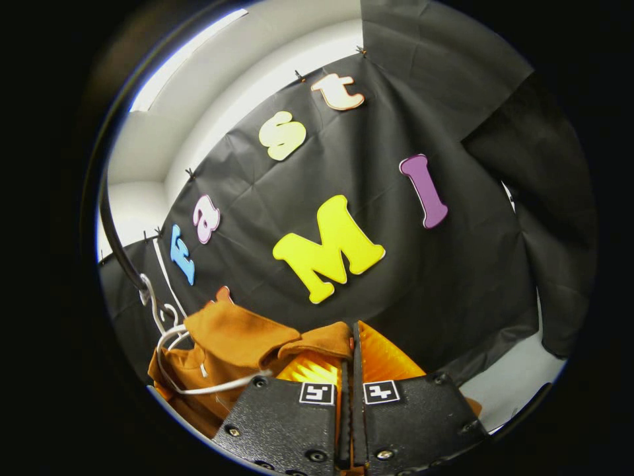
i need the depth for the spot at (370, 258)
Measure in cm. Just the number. 59.1
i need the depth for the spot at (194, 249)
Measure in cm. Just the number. 72.2
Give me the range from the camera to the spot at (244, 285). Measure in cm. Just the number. 71.5
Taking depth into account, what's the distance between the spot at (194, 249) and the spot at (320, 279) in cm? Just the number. 55.8
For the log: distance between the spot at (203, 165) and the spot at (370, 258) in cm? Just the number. 78.5
